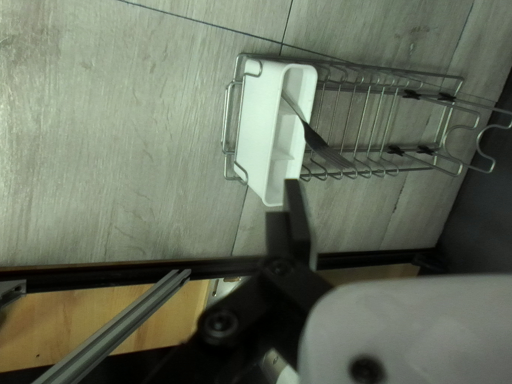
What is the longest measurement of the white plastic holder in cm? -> 15.2 cm
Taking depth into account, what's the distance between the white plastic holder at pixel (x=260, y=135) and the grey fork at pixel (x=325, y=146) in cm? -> 7.2 cm
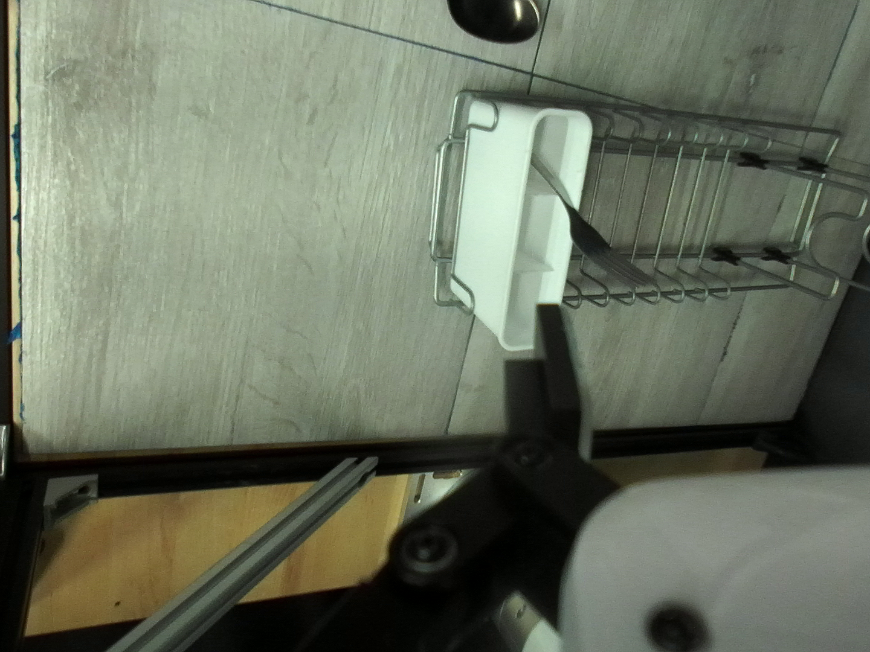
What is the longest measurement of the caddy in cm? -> 15.1 cm
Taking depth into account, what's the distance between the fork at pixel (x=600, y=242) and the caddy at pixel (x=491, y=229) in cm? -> 7.3 cm
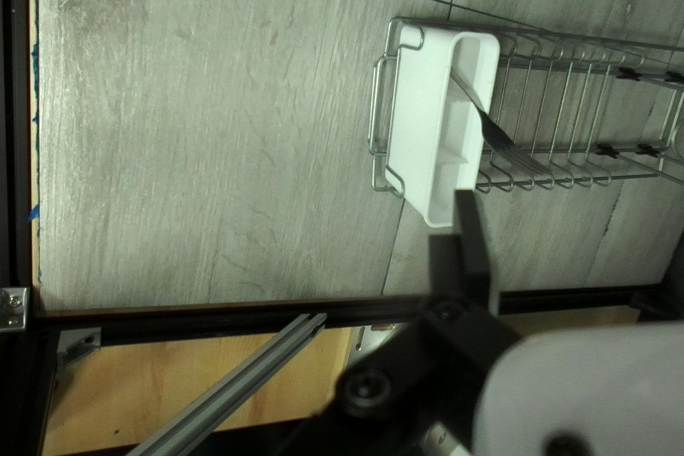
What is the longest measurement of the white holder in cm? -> 14.9 cm
